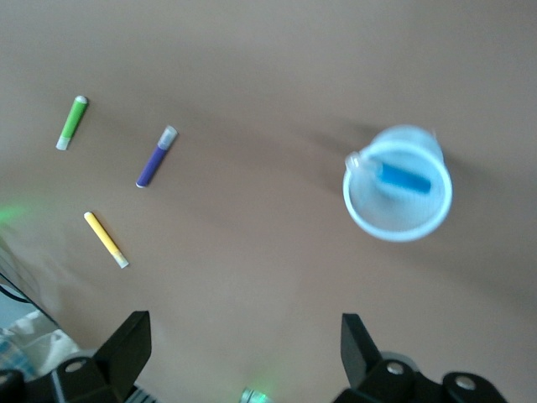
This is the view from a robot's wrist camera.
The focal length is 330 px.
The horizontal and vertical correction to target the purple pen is 5 in to the left and 5 in up.
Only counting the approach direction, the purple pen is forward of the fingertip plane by 13 in.
